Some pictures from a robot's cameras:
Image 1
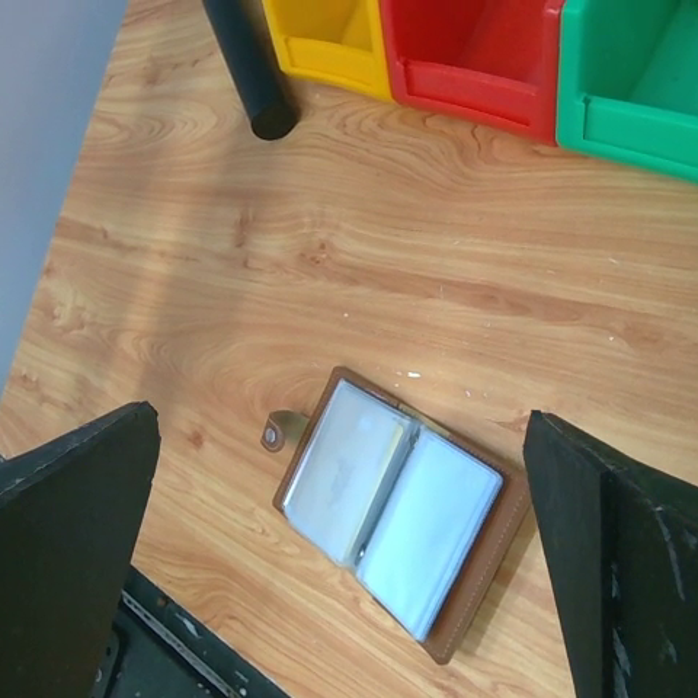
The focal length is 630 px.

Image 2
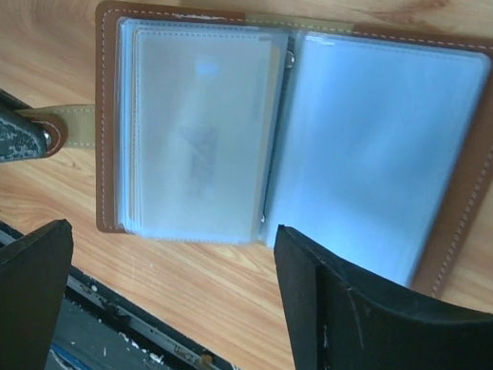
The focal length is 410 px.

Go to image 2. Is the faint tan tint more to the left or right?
Left
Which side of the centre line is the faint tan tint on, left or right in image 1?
Right
